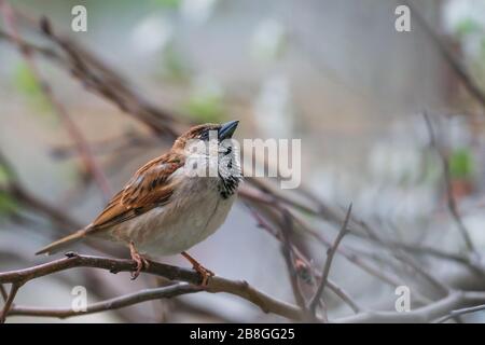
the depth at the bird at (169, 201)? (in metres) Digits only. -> 0.579
